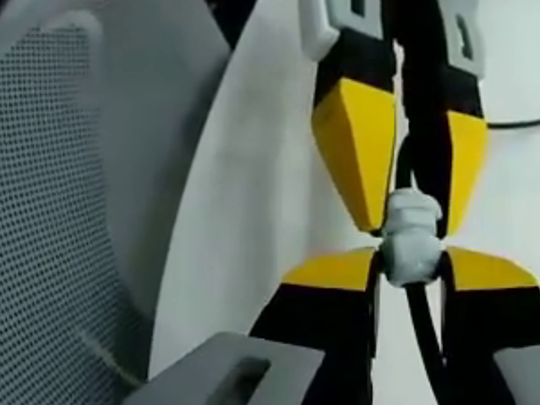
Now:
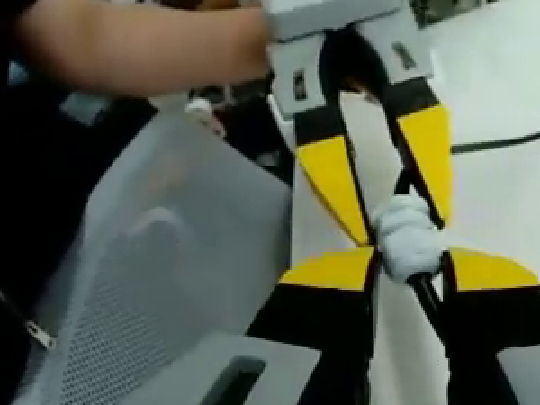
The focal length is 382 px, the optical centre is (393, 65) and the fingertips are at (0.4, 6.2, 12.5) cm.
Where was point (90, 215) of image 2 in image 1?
out of view
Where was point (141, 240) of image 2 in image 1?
[53, 40]
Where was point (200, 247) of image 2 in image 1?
[116, 70]
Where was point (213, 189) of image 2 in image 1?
[156, 18]
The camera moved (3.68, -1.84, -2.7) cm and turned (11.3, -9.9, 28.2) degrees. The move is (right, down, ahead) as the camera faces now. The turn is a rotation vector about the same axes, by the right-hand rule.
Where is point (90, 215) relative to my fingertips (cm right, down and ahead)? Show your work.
Same point in image 1: out of view, so can't triangulate
Estimated depth ≈ 20.4 cm
Right of the camera ≈ -22.9 cm
Down from the camera ≈ 11.3 cm
Offset = (right, down, depth) - fingertips = (-22.9, 11.3, 20.4) - (0.4, 6.2, 12.5) = (-23.3, 5.1, 7.9) cm
Is that point where the fingertips would close? no
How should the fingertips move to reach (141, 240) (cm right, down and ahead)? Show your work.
Same point in image 1: (53, 40)
Lens distortion: too large to triangulate
Estimated depth ≈ 21.6 cm
Right of the camera ≈ -18.7 cm
Down from the camera ≈ 13.0 cm
Offset = (right, down, depth) - fingertips = (-18.7, 13.0, 21.6) - (0.4, 6.2, 12.5) = (-19.1, 6.8, 9.1) cm
Is that point where the fingertips would close? no
